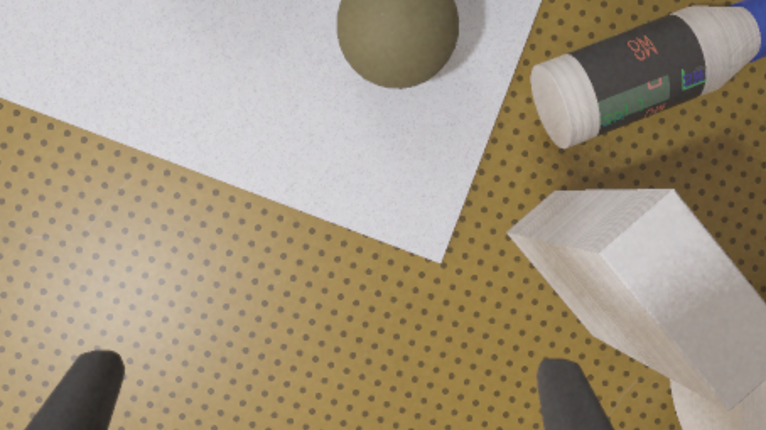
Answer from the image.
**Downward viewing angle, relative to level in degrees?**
86

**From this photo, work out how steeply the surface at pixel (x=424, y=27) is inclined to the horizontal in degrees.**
24

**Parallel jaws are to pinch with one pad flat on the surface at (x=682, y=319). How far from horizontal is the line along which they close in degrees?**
90

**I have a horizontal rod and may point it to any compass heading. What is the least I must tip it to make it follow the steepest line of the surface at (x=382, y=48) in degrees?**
37

